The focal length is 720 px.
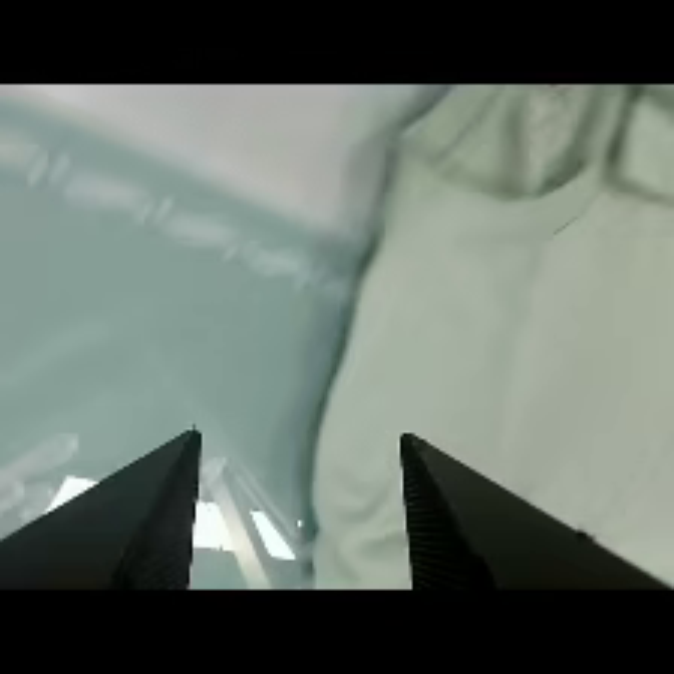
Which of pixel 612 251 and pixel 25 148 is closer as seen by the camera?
pixel 25 148

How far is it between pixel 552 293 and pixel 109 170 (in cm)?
23.5

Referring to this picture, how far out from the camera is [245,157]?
0.25 metres

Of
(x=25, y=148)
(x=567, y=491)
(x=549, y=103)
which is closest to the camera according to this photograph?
(x=25, y=148)

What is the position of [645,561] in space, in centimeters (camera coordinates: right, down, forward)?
(27.3, 17.6, 59.6)

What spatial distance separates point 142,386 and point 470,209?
15.8cm

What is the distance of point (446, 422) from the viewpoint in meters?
0.37

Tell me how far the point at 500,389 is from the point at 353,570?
124mm

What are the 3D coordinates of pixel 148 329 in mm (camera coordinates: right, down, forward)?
(-59, -7, 258)

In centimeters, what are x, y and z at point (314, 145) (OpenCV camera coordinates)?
(0.0, -7.3, 26.1)

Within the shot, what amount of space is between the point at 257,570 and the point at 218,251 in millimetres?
166

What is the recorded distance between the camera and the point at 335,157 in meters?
0.27

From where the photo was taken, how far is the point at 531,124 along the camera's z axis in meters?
0.31

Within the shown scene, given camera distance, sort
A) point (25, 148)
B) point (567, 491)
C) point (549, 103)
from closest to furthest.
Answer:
point (25, 148) → point (549, 103) → point (567, 491)

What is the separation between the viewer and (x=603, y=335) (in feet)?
1.34

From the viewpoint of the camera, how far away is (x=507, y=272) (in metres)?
0.34

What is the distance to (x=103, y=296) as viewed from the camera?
0.800 feet

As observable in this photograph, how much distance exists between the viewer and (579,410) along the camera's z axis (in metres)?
0.43

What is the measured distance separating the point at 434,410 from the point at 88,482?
0.558 ft

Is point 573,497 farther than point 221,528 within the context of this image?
Yes

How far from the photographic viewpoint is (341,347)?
1.015 feet

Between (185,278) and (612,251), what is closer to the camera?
(185,278)

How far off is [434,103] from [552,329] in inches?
6.05
